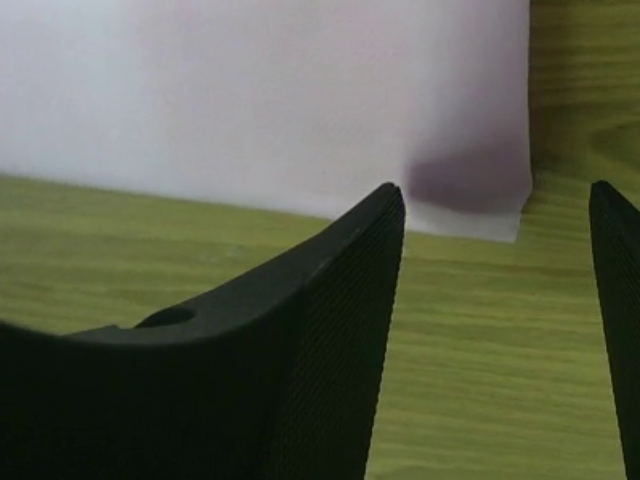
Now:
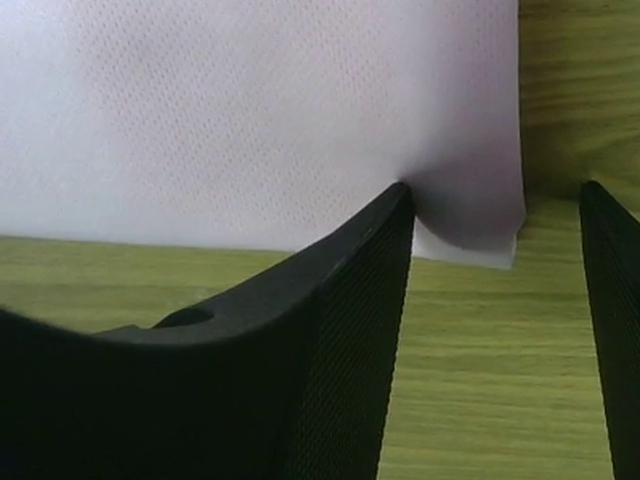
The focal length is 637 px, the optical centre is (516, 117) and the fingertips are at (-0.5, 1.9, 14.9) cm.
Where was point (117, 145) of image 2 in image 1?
[157, 104]
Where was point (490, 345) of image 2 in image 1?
[496, 316]
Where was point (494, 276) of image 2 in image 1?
[502, 250]
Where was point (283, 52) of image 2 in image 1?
[310, 27]
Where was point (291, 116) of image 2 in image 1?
[318, 87]
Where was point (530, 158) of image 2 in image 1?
[538, 138]
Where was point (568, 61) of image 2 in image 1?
[581, 47]
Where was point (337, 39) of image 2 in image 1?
[360, 17]
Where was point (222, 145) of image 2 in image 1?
[250, 111]
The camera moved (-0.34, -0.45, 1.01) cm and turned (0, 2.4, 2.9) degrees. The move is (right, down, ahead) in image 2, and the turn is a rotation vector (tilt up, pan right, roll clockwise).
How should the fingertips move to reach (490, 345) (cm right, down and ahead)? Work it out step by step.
Same point in image 1: (496, 316)
Lens distortion: small
With the camera's turn undone = (496, 316) rotated by (0, -2.4, -2.9) degrees = (479, 318)
Parallax in y = 318 − 345 = -27 px
Pixels from centre = 318 − 117 = 201 px
Depth = (focal length × move down − pixels from centre × move ahead) ÷ parallax = (637 × (-0.45) − 201 × 1.01) ÷ (-27) = (-286.65 − 203.01) ÷ (-27) = -489.66 ÷ (-27) = 18.1 cm
Right of the camera = (x − centre x) × depth ÷ focal length = (490 − 516) × 18.1 ÷ 637 = -0.7 cm
Down from the camera = (y − centre y) × depth ÷ focal length = (345 − 117) × 18.1 ÷ 637 = 6.5 cm
From the fingertips = (right, down, depth) − fingertips = (-0.7, 6.5, 18.1) − (-0.5, 1.9, 14.9) = (-0.2, 4.6, 3.2) cm
Between the fingers? no
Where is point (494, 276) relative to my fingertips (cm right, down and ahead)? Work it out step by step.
Same point in image 1: (502, 250)
Lens distortion: small
With the camera's turn undone = (502, 250) rotated by (0, -2.4, -2.9) degrees = (482, 251)
Parallax in y = 251 − 276 = -25 px
Pixels from centre = 251 − 117 = 134 px
Depth = (focal length × move down − pixels from centre × move ahead) ÷ parallax = (637 × (-0.45) − 134 × 1.01) ÷ (-25) = (-286.65 − 135.34) ÷ (-25) = -421.99 ÷ (-25) = 16.9 cm
Right of the camera = (x − centre x) × depth ÷ focal length = (494 − 516) × 16.9 ÷ 637 = -0.6 cm
Down from the camera = (y − centre y) × depth ÷ focal length = (276 − 117) × 16.9 ÷ 637 = 4.2 cm
From the fingertips = (right, down, depth) − fingertips = (-0.6, 4.2, 16.9) − (-0.5, 1.9, 14.9) = (-0.1, 2.3, 2.0) cm
Between the fingers? no
